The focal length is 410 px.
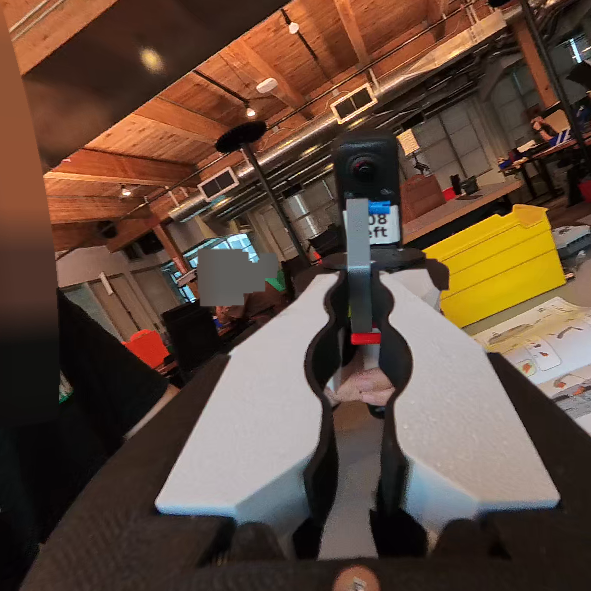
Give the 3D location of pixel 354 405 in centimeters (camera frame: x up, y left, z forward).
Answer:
(-14.0, -8.0, 49.8)

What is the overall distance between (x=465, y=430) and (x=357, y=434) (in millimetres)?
370

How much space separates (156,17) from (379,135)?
3.74m

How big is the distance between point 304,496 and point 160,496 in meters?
0.02

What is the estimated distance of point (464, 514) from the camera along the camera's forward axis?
5.9cm

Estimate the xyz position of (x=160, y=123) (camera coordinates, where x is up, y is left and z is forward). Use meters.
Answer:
(2.041, 1.519, 5.368)

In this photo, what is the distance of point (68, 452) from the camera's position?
377 millimetres

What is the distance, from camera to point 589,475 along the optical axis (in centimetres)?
5.9

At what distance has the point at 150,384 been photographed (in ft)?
1.47

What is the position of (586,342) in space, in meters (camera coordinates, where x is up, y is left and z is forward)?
(-0.041, -0.247, 0.304)

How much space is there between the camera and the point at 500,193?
1.62m

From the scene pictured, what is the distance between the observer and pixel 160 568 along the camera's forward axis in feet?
0.19

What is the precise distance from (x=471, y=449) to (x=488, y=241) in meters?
0.49

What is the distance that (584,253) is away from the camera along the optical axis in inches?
21.62

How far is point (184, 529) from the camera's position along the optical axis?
0.209 ft

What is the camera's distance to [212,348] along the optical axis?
290.5cm
